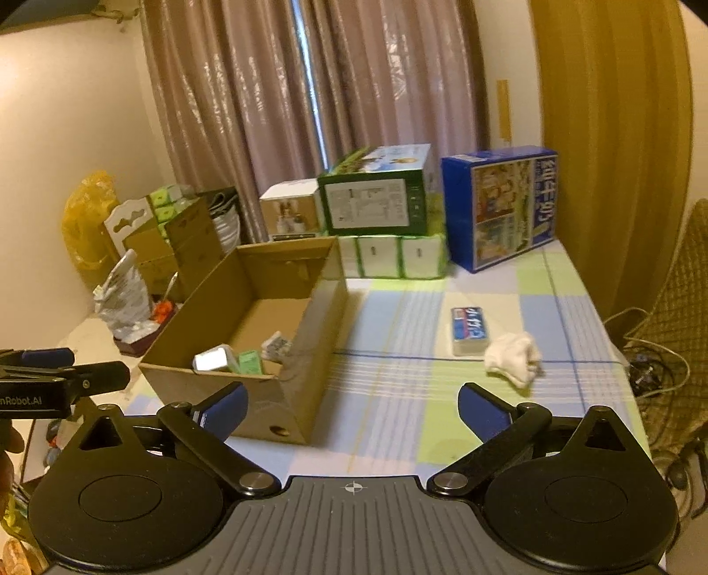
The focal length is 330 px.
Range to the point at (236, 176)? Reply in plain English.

The distance from the camera to the point at (236, 176) is 1666 mm.

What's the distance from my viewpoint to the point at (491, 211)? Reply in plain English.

By my estimate, the point at (491, 211) is 583 mm from the camera.

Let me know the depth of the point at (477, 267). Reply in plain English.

In this image, the depth of the point at (477, 267) is roughly 638 mm.

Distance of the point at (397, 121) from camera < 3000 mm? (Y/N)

Y

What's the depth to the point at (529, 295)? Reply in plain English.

From the viewpoint of this photo, the point at (529, 295) is 556 mm away.

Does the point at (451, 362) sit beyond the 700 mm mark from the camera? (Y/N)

N

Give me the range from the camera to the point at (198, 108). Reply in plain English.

The point at (198, 108) appears at a camera distance of 1517 mm.

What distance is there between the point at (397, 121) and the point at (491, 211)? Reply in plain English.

A straight line from the point at (397, 121) to the point at (491, 211) would be 1030 mm long.

